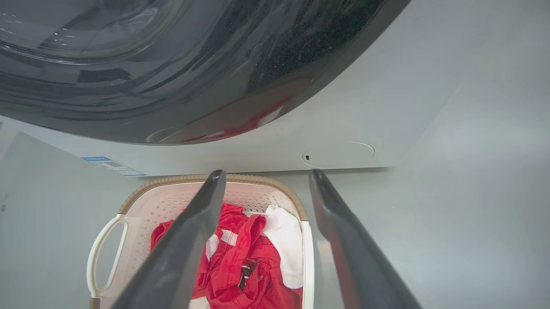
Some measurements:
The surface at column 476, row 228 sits 0.31 m from the camera.
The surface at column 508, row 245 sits 0.30 m from the camera.
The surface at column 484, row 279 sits 0.28 m from the camera.
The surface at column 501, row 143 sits 0.36 m from the camera.
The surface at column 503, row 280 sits 0.28 m from the camera.
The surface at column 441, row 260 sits 0.31 m from the camera.
